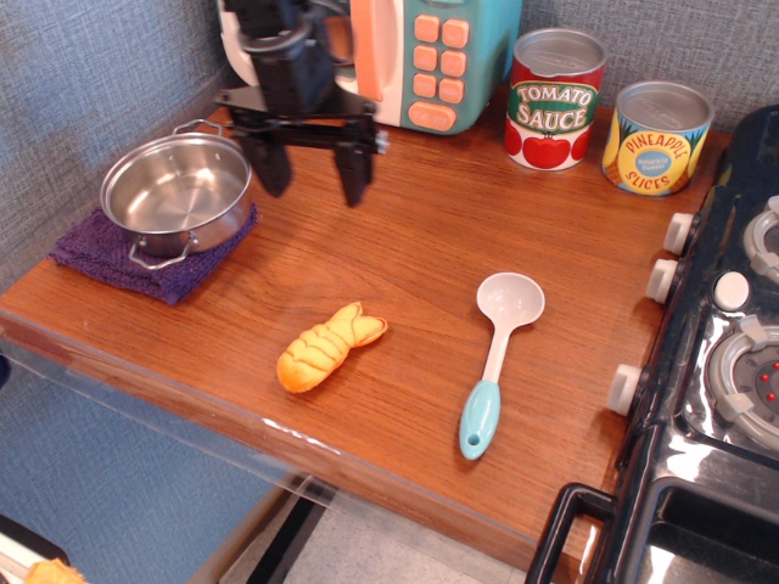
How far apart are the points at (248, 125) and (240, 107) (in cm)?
1.3
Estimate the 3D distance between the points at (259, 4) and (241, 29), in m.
0.019
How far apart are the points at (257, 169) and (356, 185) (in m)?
0.066
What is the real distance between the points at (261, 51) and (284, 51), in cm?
1.2
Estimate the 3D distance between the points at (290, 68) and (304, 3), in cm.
3.4
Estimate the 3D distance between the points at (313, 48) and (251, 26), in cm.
4.0
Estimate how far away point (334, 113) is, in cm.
41.0
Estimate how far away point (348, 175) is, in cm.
43.5
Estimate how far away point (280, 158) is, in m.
0.472
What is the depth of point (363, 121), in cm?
42.1
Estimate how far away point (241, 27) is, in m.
0.381
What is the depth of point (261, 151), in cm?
44.8
